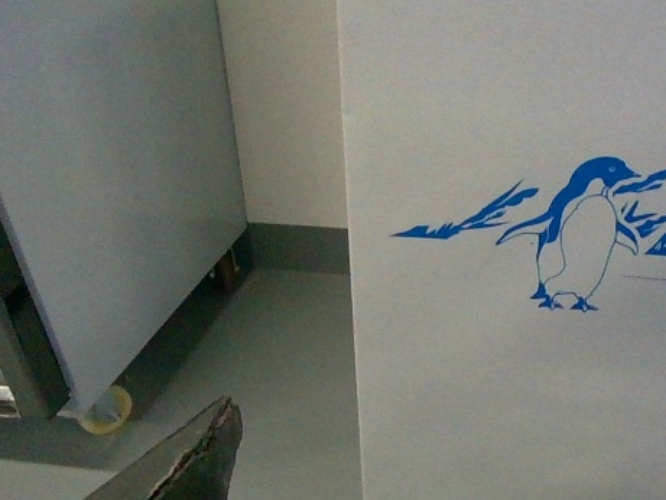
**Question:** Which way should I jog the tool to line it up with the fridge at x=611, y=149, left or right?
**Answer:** Right

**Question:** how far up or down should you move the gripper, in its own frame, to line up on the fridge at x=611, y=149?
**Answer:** Down: 3.6 cm

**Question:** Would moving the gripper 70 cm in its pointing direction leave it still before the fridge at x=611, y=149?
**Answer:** Nope

